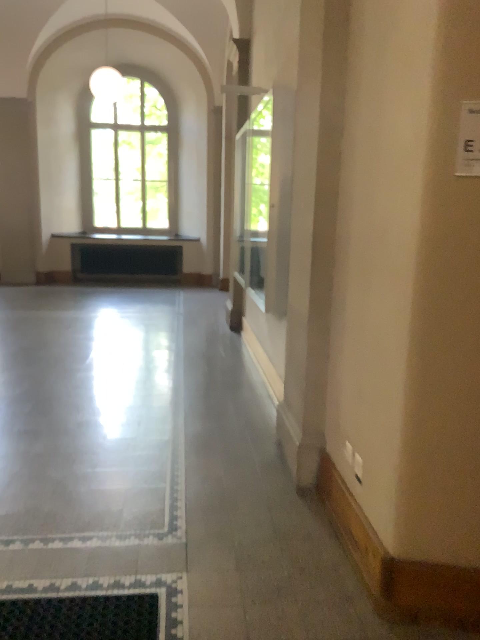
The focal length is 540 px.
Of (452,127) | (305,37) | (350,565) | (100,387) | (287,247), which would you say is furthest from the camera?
(100,387)

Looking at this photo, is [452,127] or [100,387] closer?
[452,127]

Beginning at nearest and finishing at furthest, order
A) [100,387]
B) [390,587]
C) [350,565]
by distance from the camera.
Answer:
[390,587], [350,565], [100,387]

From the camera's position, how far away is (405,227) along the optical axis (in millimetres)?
1792

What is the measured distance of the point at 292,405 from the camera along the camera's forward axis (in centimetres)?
292

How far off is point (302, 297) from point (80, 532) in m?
1.50

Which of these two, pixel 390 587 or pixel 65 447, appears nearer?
pixel 390 587

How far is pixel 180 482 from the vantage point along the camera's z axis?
2797 mm

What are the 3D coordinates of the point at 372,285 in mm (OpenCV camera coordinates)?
(526, -110, 2119)

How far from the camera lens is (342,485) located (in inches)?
94.4

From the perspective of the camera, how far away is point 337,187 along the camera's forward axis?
8.19ft

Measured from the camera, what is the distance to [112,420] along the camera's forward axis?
3570 mm

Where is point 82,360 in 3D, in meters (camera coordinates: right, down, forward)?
(-1.44, 0.43, 4.94)

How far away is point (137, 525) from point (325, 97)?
2.15m

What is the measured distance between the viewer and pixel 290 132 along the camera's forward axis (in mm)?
3193

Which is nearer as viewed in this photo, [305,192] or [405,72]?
[405,72]

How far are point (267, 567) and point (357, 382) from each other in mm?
831

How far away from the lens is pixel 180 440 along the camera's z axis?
10.8 feet

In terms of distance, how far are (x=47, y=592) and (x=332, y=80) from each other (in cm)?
244

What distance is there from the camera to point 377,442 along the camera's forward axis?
2.06 m

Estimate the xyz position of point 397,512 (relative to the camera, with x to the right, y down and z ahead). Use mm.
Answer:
(550, 692, 1865)

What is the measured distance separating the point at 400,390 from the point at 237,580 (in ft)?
3.17

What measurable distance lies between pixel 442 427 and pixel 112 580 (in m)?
1.36
